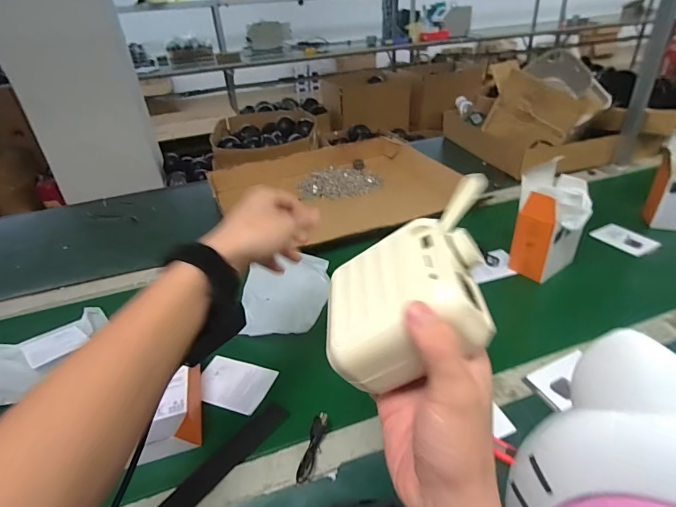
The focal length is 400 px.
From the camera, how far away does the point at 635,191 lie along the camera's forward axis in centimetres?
100.8

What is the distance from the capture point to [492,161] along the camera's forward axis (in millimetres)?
1074

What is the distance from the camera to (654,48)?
0.861 meters

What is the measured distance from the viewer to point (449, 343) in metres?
0.193

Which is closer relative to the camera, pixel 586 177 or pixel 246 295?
pixel 246 295

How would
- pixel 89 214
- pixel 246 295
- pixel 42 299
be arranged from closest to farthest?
pixel 246 295, pixel 42 299, pixel 89 214

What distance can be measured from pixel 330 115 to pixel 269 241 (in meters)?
2.552

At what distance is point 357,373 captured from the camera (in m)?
0.234

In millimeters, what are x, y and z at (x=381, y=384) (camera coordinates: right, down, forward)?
(26, 78, 238)

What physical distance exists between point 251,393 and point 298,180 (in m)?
0.681

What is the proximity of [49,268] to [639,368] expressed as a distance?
0.975 meters

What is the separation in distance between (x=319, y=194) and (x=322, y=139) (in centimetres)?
148.8

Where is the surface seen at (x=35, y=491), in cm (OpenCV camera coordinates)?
(-15.1, 11.9, 19.8)

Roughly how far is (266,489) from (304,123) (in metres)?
1.960

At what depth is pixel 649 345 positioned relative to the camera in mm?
203

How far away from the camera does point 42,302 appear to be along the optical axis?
28.48 inches

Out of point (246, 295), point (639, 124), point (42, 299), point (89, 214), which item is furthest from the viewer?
point (639, 124)

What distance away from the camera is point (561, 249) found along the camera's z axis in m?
0.642

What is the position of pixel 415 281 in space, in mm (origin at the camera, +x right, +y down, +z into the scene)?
(44, 16, 224)

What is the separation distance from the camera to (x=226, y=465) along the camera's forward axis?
1.388 ft

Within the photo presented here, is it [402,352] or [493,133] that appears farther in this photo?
[493,133]

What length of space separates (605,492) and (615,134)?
42.32 inches

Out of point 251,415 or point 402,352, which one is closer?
point 402,352
